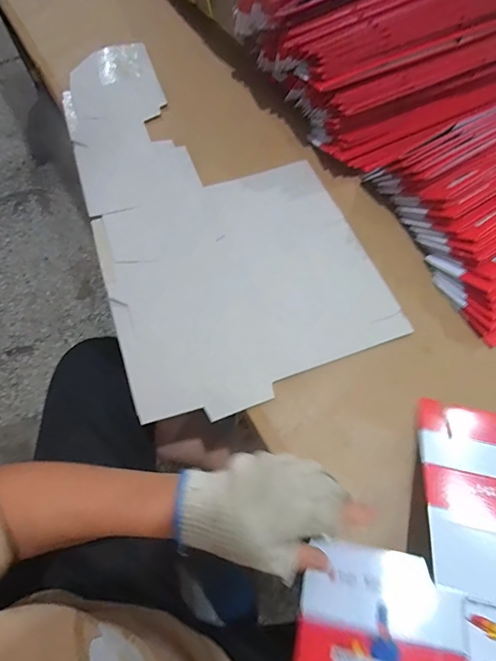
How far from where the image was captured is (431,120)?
62.0 cm

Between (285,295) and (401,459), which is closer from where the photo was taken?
(401,459)

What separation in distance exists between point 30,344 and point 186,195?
0.910 m

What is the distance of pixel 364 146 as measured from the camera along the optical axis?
60.8cm

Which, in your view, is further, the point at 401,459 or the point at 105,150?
the point at 105,150

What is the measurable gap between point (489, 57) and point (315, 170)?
30.4 centimetres

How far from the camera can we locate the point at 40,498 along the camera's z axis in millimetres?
323

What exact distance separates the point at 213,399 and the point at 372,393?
0.661 ft

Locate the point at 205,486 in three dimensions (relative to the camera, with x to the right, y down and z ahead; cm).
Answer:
(-3.7, 13.6, 33.6)

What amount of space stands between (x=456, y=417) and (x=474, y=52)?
552mm

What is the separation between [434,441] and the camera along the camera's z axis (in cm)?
43.9

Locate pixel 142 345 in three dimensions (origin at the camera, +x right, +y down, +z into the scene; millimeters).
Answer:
(-143, 20, 523)

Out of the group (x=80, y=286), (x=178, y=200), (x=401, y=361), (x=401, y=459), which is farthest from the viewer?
(x=80, y=286)

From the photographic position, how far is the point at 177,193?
2.038 feet

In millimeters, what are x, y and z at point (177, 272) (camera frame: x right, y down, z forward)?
(-103, -85, 565)

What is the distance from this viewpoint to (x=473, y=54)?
58.9cm

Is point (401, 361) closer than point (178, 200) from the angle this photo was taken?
Yes

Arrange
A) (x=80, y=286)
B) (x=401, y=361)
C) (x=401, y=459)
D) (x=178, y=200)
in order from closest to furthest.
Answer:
(x=401, y=459) < (x=401, y=361) < (x=178, y=200) < (x=80, y=286)

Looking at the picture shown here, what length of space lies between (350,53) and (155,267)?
430mm

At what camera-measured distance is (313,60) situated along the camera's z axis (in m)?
0.577

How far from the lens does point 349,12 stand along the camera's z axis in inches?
22.98

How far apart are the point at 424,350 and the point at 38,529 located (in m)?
0.464

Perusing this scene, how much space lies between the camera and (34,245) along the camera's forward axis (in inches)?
55.34
